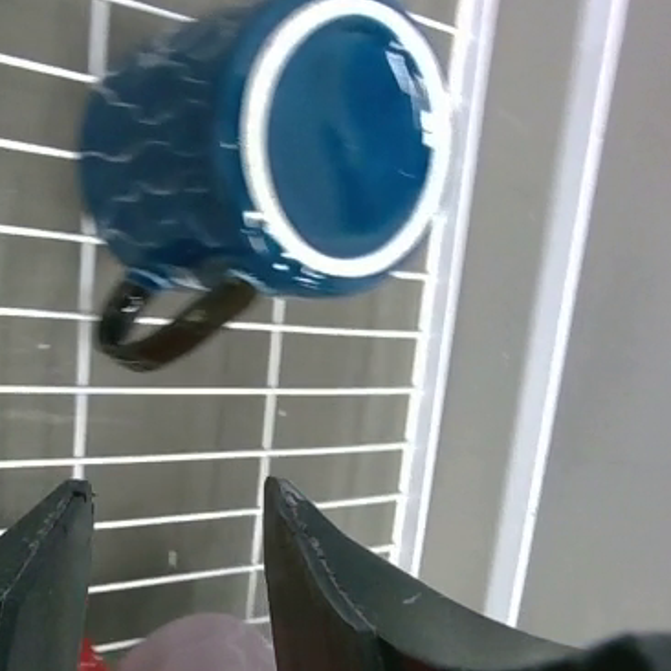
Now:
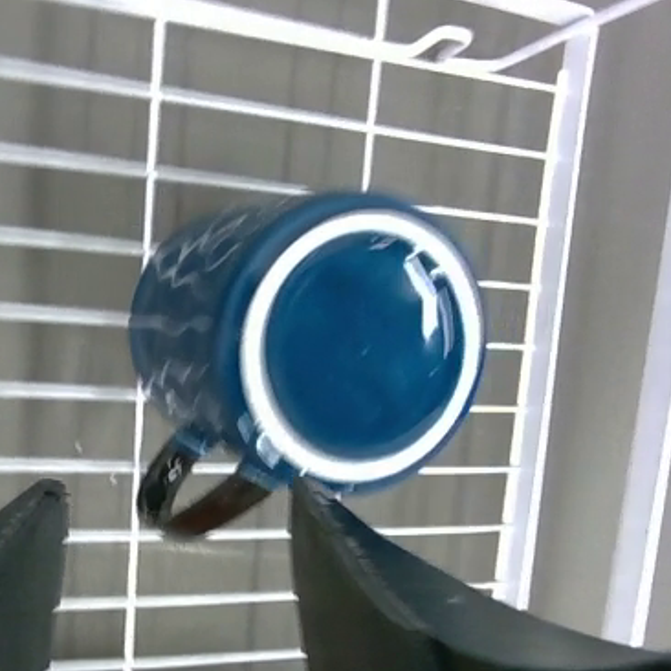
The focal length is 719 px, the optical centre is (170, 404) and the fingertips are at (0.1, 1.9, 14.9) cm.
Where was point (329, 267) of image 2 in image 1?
[314, 56]
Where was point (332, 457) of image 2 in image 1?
[325, 251]
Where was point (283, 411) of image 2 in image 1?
[282, 205]
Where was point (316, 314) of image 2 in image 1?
[306, 106]
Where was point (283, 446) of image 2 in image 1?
[283, 240]
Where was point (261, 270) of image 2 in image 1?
[251, 62]
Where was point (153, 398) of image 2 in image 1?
[107, 233]
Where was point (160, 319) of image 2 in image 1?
[122, 138]
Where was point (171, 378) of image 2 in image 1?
[145, 194]
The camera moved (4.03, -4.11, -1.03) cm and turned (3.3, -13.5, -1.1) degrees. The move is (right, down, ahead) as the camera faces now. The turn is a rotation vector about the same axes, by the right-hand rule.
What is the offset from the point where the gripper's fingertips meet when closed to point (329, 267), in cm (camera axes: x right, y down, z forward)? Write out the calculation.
In image 1: (314, 56)
Lens distortion: small
With the camera's turn undone = (314, 56) rotated by (-3.3, 13.5, 1.1) degrees = (503, 85)
Parallax in y = 85 - 267 = -182 px
Pixels from centre = 85 - 404 = -319 px
Depth = (focal length * move down - pixels from centre * move ahead) / parallax = (719 * (-4.11) - (-319) * (-1.03)) / (-182) = (-2955.09 - 328.57) / (-182) = -3283.66 / (-182) = 18.0 cm
Right of the camera = (x - centre x) * depth / focal length = (329 - 170) * 18.0 / 719 = 4.0 cm
Down from the camera = (y - centre y) * depth / focal length = (267 - 404) * 18.0 / 719 = -3.4 cm
From the fingertips = (right, down, depth) - fingertips = (4.0, -3.4, 18.0) - (0.1, 1.9, 14.9) = (3.9, -5.3, 3.1) cm
Would closing now pinch that exact spot? no
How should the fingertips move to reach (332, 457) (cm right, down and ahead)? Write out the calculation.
In image 1: (325, 251)
Lens distortion: small
With the camera's turn undone = (325, 251) rotated by (-3.3, 13.5, 1.1) degrees = (515, 288)
Parallax in x = 515 - 332 = 183 px
Pixels from centre = 515 - 170 = 345 px
Depth = (focal length * move right - pixels from centre * move ahead) / parallax = (719 * 4.03 - 345 * (-1.03)) / 183 = (2897.57 - (-355.35)) / 183 = 3252.92 / 183 = 17.8 cm
Right of the camera = (x - centre x) * depth / focal length = (332 - 170) * 17.8 / 719 = 4.0 cm
Down from the camera = (y - centre y) * depth / focal length = (457 - 404) * 17.8 / 719 = 1.3 cm
From the fingertips = (right, down, depth) - fingertips = (4.0, 1.3, 17.8) - (0.1, 1.9, 14.9) = (3.9, -0.6, 2.9) cm
Would closing now pinch that exact spot? no
